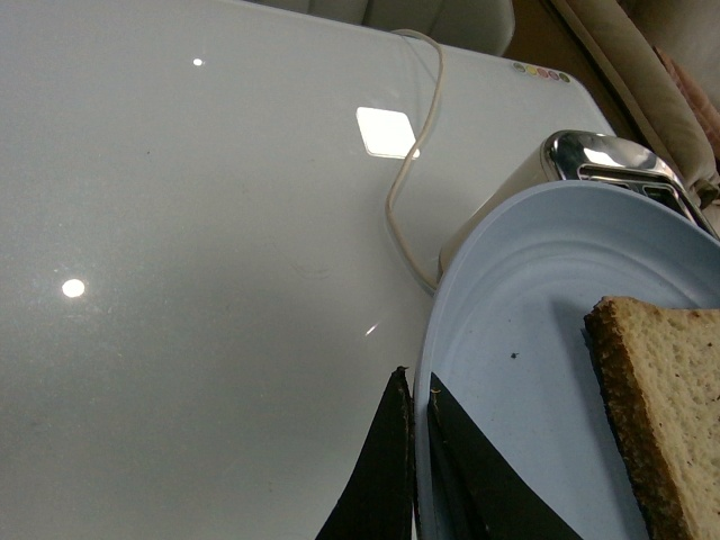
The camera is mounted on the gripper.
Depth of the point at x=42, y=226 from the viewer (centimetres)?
roughly 34 centimetres
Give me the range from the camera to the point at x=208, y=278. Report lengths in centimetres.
roughly 37 centimetres
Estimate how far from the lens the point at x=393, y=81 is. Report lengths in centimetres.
roughly 61 centimetres
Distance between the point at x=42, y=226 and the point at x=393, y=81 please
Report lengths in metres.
roughly 0.45 metres
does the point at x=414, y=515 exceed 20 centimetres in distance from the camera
nope
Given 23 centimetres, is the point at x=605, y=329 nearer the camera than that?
yep
